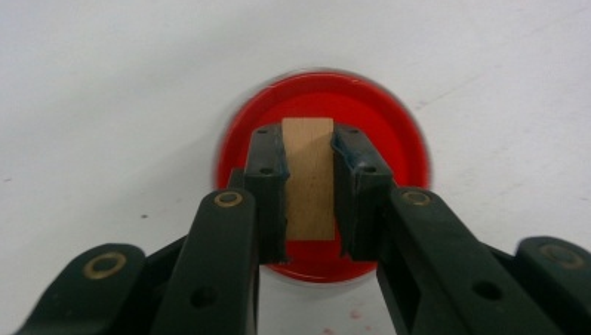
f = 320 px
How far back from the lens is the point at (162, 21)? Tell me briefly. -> Close to 13.6 cm.
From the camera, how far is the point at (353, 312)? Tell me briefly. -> 12.8 cm from the camera.
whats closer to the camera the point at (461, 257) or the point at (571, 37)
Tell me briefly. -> The point at (461, 257) is closer to the camera.
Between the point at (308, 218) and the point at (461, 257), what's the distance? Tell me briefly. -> The distance is about 5.1 cm.
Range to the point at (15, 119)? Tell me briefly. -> It's 13.5 cm away.
